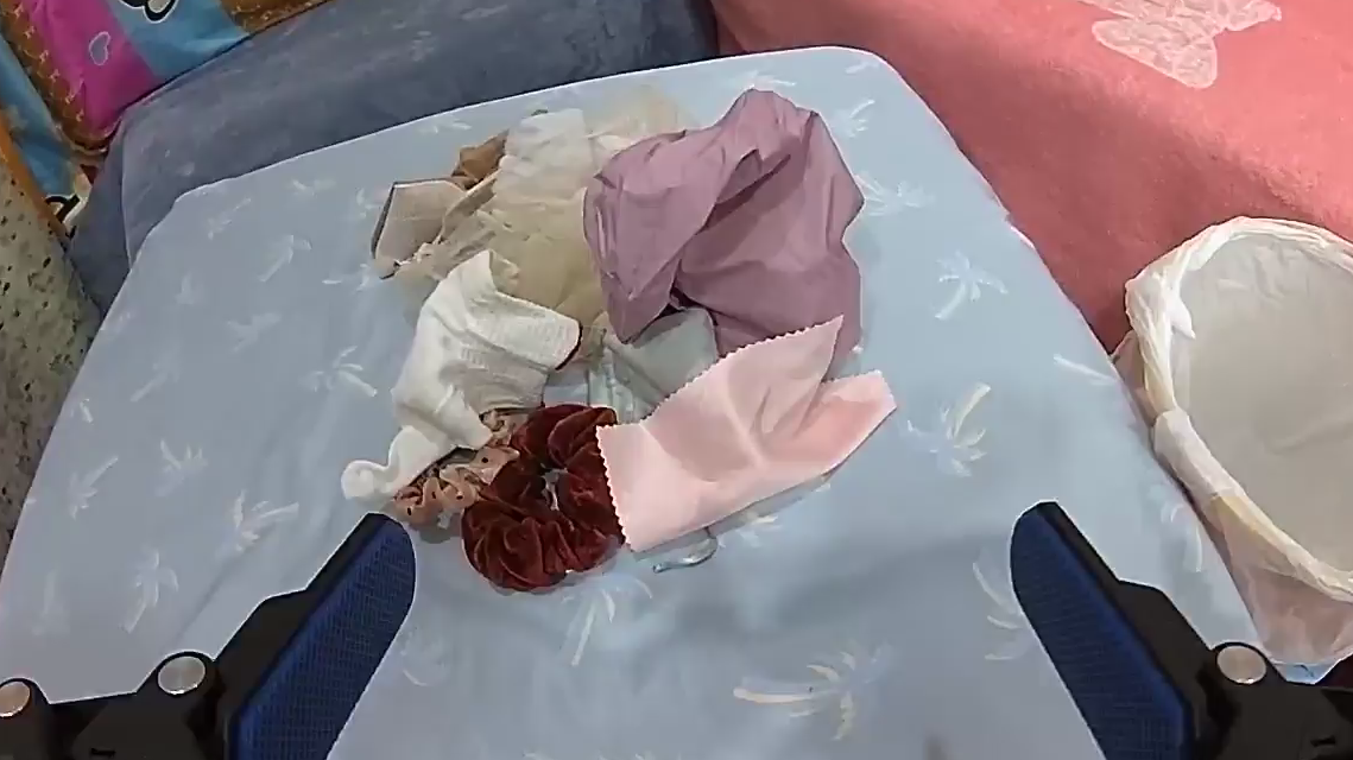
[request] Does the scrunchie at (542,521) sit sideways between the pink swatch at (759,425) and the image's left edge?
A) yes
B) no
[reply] A
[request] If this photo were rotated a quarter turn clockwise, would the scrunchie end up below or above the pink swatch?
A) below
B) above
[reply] B
